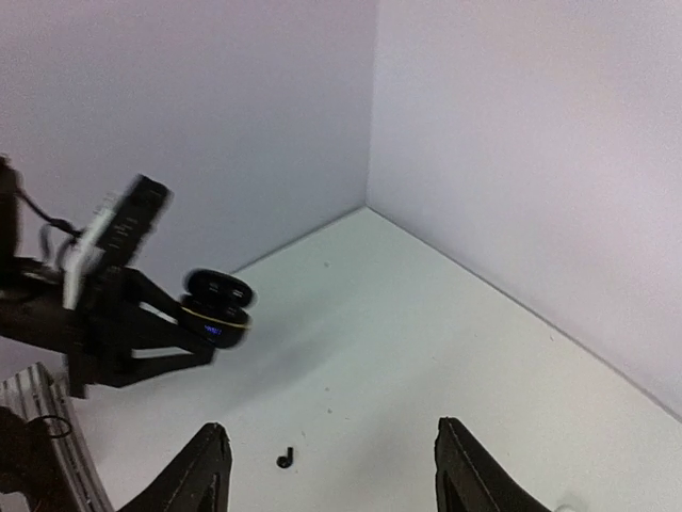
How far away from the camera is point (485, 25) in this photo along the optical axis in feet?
1.463

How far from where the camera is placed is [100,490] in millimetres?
345

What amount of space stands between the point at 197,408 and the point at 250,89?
467mm

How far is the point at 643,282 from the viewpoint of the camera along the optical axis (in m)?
0.420

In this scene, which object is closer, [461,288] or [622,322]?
[622,322]

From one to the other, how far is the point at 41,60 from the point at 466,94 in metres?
0.605

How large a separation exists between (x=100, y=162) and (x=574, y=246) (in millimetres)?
702

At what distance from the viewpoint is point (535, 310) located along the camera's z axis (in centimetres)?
60.9

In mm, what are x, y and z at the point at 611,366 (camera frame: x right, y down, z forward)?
(503, 199, 513)

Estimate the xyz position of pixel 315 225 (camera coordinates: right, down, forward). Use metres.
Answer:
(-0.037, -0.065, 0.762)

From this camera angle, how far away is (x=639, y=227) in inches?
15.67

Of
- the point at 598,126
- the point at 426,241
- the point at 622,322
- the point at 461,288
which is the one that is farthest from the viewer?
the point at 426,241

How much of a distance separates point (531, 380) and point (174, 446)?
1.730 feet

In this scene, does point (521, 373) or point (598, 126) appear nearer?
point (598, 126)

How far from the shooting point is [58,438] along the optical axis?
37.9cm

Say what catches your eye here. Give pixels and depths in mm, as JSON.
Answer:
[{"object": "case", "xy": [218, 304], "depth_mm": 255}]

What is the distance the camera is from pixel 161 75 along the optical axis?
15.62 inches

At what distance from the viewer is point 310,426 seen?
17.65 inches
